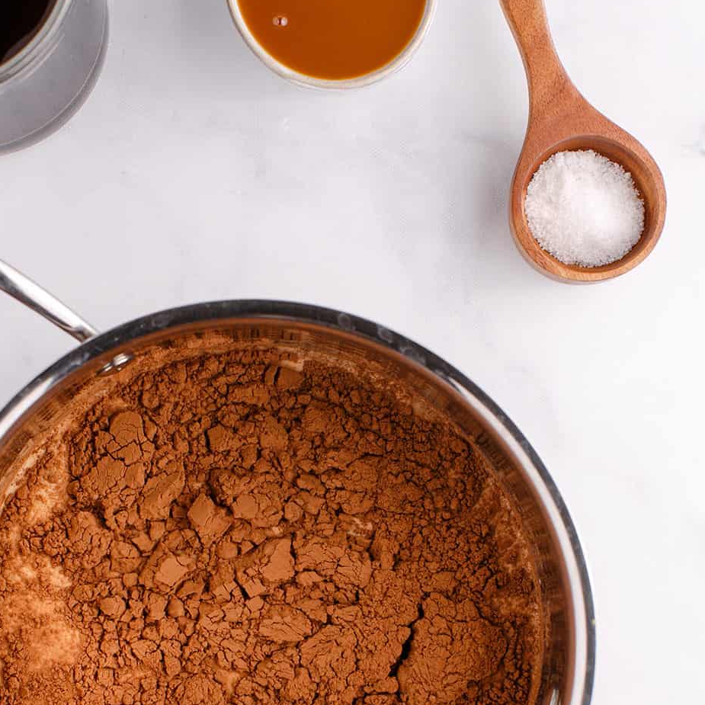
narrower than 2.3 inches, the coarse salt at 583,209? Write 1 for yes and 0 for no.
1
